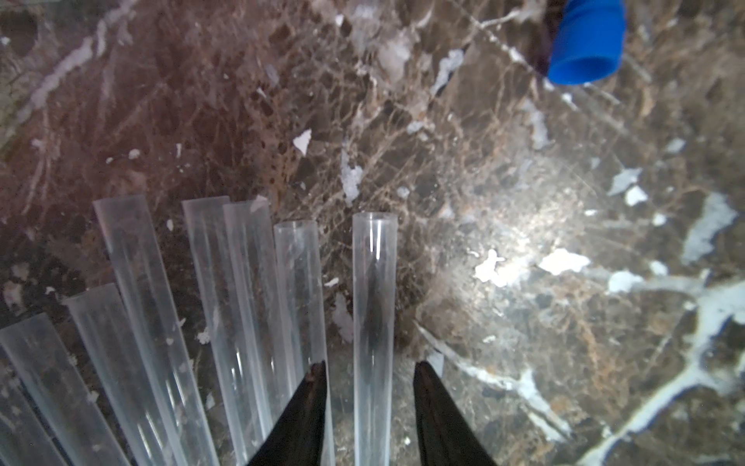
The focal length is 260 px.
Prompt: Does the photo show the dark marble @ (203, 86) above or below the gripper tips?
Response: Above.

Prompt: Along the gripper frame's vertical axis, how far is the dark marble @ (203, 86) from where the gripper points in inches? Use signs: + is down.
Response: -3.4

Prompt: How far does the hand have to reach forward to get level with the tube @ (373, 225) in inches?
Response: 1.0

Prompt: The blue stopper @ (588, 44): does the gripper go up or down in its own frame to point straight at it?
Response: up

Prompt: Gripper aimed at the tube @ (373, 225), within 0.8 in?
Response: No.

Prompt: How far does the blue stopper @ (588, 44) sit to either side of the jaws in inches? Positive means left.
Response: -2.2

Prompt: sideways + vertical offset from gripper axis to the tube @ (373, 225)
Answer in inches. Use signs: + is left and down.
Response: (-0.1, -1.8)

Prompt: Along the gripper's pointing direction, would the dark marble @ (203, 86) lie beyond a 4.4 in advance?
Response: No.

